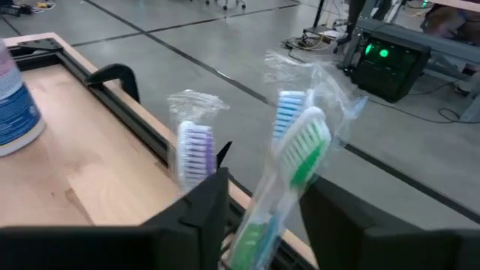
the toothbrush @ (196, 147) in-plane TCP correction	left by 30 millimetres; up by 13 millimetres
